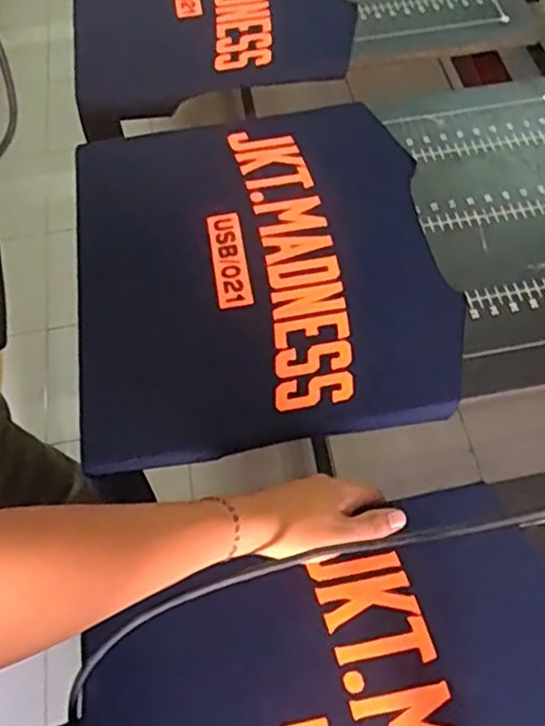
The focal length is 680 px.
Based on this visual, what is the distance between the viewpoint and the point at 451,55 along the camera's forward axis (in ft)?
2.832

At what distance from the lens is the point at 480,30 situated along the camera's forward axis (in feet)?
2.833

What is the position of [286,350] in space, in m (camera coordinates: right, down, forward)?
(0.014, -0.012, 0.648)

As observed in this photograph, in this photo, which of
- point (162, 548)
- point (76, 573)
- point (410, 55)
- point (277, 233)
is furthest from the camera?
point (410, 55)

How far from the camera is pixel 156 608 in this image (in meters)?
0.506

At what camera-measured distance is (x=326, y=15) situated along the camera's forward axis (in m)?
0.888

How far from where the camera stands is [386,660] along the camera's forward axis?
0.512 metres

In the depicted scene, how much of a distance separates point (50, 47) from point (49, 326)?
106.9 cm

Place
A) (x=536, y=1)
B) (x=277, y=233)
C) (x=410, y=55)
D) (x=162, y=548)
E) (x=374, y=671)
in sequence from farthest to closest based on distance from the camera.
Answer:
(x=536, y=1), (x=410, y=55), (x=277, y=233), (x=374, y=671), (x=162, y=548)

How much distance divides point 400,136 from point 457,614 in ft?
1.708

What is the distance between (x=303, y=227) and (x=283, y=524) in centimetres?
33.8

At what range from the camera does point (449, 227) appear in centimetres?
70.6

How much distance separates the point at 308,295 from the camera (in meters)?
0.677

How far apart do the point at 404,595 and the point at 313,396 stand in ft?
0.611

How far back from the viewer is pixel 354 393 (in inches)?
24.37

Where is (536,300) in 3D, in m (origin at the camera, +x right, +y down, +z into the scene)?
(0.260, -0.061, 0.652)

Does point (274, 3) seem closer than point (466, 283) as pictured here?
No

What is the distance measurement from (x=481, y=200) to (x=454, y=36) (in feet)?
0.968

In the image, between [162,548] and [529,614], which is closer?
[162,548]

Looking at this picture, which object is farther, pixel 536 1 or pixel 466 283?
pixel 536 1

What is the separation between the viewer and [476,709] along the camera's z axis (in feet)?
1.614

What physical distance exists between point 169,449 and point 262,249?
232mm

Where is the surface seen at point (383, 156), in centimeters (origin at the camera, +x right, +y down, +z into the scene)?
(12.8, -23.7, 76.0)
